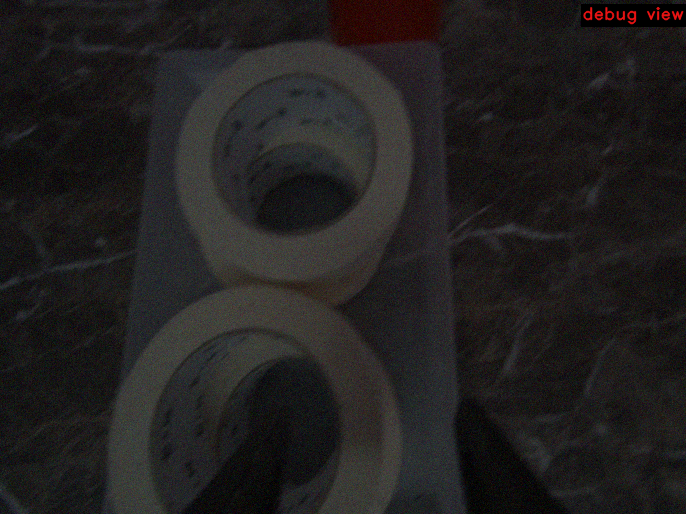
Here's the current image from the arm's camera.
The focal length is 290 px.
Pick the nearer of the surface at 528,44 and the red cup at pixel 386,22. The red cup at pixel 386,22
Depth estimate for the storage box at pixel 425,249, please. 20.4 cm
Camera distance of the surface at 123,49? 26.3 cm
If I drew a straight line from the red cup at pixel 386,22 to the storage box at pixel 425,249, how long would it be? 14.7 cm
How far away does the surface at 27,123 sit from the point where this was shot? 25.8 cm
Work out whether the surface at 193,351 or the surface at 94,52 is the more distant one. The surface at 94,52
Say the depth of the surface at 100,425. 20.8 cm
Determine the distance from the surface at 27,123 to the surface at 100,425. 23.4 cm
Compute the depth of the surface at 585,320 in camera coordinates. 18.5 cm
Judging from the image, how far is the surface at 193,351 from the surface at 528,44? 31.2 cm
